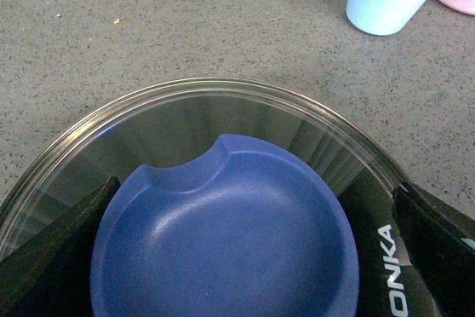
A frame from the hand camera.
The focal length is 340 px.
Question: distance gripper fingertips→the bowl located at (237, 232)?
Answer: 1.9 centimetres.

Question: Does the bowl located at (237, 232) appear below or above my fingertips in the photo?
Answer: Below.

